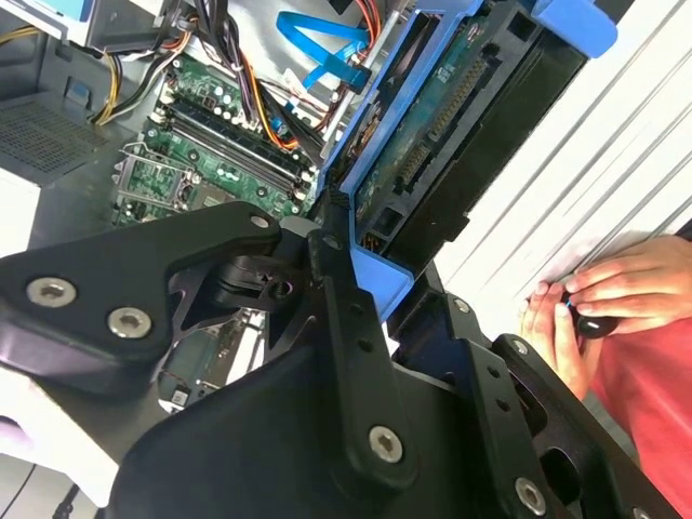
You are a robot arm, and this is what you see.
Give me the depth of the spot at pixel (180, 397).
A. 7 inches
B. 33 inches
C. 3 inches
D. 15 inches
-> D
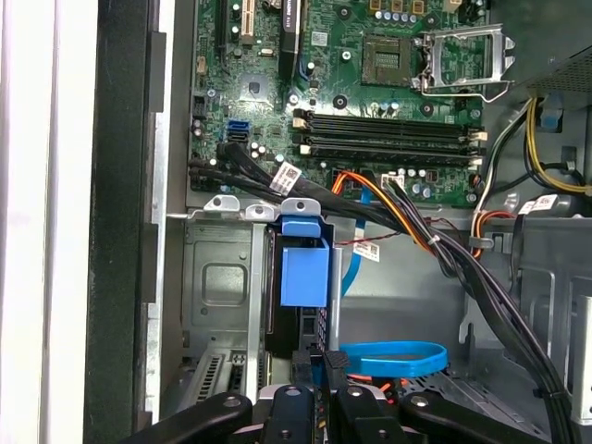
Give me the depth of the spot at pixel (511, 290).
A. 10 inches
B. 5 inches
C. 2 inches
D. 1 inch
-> A
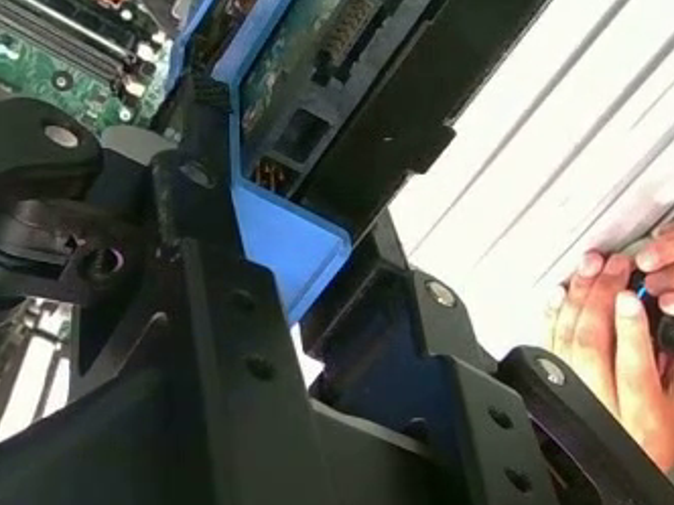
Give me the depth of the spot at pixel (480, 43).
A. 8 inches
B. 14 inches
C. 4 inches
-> C
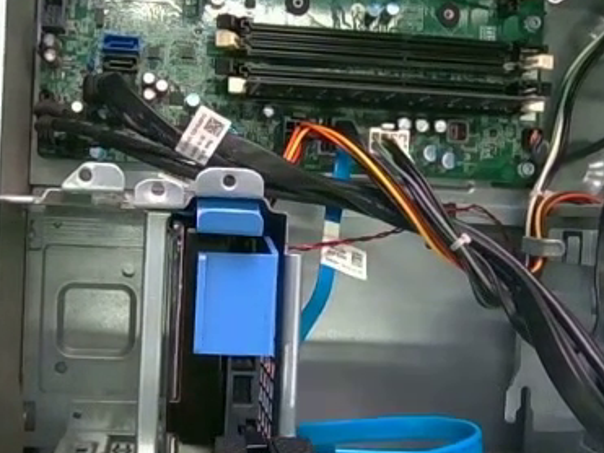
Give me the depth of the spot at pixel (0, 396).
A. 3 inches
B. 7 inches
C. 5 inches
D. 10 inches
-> D
